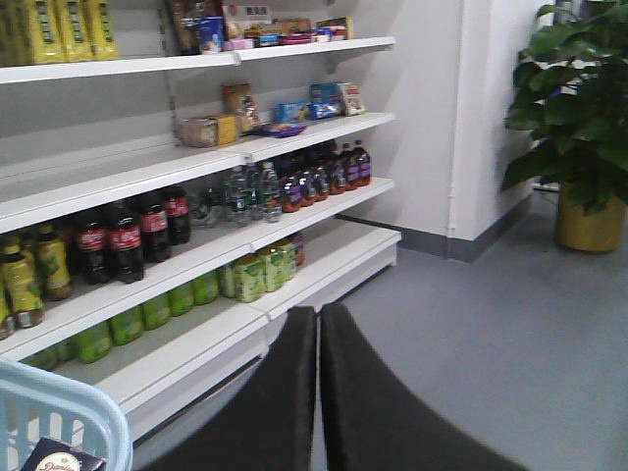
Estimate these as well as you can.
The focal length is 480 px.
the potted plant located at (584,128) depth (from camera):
2.04 meters
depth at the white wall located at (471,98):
2.08 meters
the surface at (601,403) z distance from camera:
1.40 meters
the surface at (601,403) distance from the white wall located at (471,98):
1.26 meters
